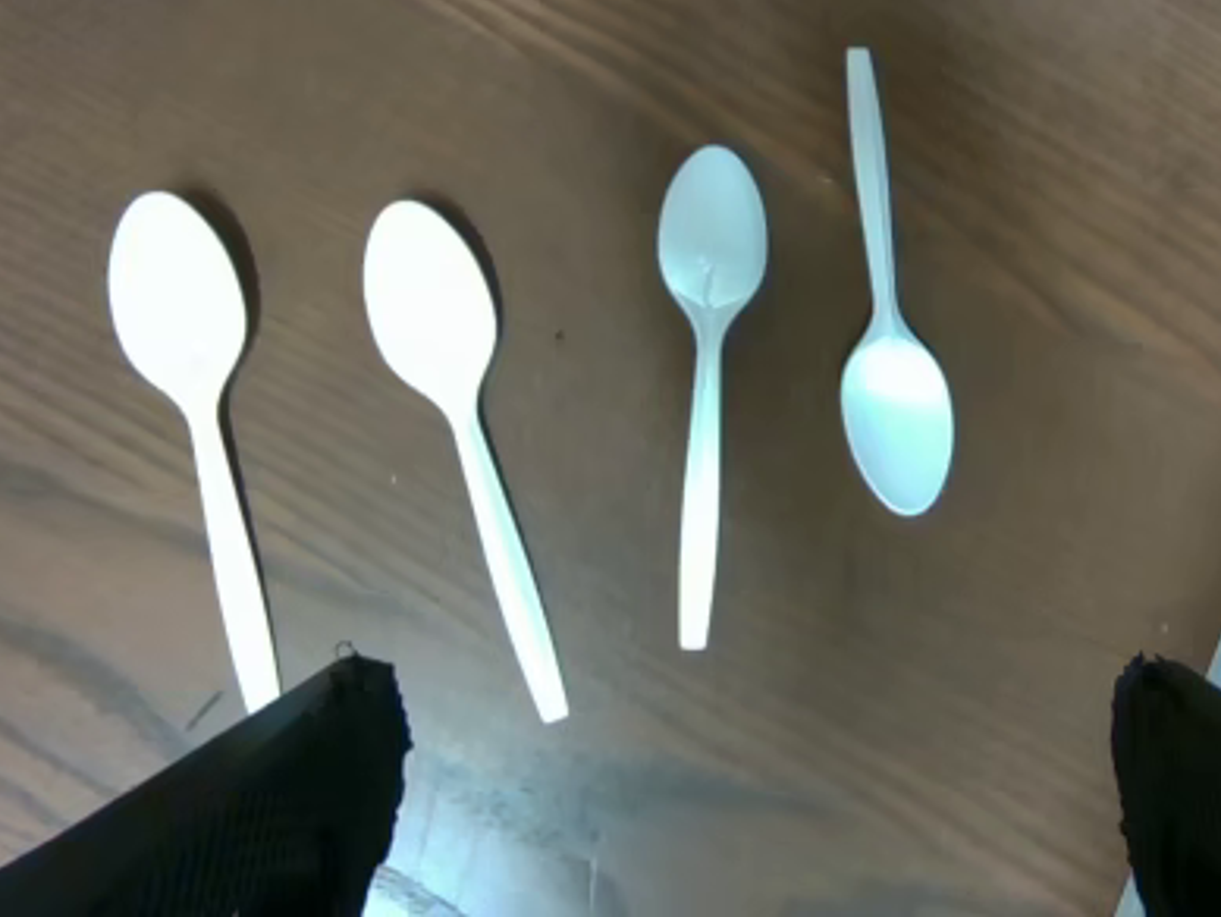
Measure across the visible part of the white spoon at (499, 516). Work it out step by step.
True span ≈ 17.0 cm
Opposite edges: (396, 206), (565, 715)
Apparent span = √((565 - 396)² + (715 - 206)²) = 536 px
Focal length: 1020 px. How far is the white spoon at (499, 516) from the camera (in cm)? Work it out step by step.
Distance = focal length × true span / apparent span = 1020 × 17.0 / 536 = 32.4 cm
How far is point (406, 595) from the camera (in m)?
0.319
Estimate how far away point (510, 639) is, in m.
0.321
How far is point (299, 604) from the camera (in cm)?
31.4
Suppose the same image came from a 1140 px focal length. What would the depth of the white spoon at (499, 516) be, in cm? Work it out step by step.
Distance = focal length × true span / apparent span = 1140 × 17.0 / 536 = 36.2 cm
